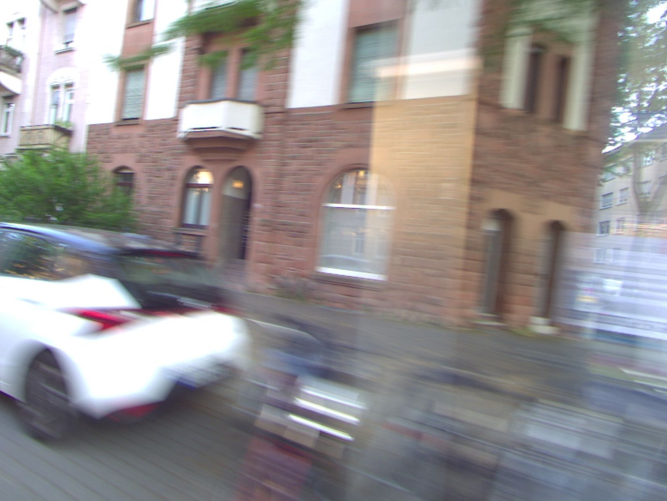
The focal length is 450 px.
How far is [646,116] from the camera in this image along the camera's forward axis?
1591mm

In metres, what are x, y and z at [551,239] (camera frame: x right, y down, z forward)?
(6.12, -0.30, 13.29)

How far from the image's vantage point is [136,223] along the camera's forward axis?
1417 cm

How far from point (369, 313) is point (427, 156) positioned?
1037 centimetres

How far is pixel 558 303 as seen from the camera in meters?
12.9

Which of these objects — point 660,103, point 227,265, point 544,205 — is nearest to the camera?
point 660,103

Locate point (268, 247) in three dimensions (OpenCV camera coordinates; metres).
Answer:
(-1.93, -0.08, 13.14)

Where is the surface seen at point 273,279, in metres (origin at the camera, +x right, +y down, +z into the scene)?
(-1.80, 0.81, 13.15)

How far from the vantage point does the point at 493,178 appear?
445 inches

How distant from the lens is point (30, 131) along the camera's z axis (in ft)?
59.0

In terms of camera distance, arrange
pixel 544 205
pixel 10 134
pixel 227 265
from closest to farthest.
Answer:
pixel 544 205 → pixel 227 265 → pixel 10 134

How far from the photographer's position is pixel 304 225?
12.8 meters

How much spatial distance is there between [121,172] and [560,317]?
1559 cm

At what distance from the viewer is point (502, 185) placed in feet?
37.6

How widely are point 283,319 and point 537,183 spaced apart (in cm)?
741

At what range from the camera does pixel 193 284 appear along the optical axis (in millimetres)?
3743

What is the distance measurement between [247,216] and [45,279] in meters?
12.0

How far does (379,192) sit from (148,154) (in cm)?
881

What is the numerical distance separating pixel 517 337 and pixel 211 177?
9.84 metres

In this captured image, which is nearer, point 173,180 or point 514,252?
point 514,252

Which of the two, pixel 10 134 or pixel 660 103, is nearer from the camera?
pixel 660 103

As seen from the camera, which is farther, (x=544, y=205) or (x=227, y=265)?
(x=227, y=265)

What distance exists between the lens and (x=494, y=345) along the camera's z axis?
9492 millimetres
